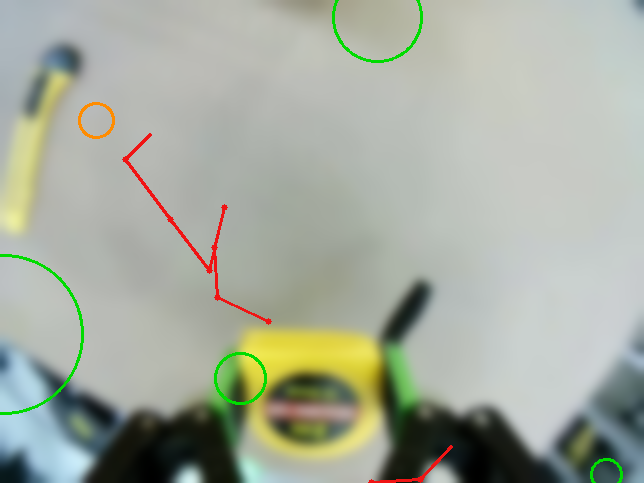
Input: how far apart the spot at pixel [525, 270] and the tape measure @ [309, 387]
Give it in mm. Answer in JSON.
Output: {"result_mm": 229}
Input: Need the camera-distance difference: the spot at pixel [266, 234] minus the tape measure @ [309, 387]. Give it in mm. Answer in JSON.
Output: {"result_mm": 119}
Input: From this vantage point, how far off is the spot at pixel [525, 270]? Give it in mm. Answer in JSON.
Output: {"result_mm": 269}
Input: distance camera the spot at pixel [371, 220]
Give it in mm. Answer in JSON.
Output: {"result_mm": 244}
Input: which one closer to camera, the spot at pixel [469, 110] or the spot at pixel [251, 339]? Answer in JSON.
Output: {"result": "spot at pixel [251, 339]"}
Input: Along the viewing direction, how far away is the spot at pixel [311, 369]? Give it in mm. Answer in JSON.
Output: {"result_mm": 120}
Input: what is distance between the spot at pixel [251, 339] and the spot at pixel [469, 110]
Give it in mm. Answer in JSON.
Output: {"result_mm": 207}
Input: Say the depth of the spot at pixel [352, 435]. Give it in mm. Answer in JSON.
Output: {"result_mm": 125}
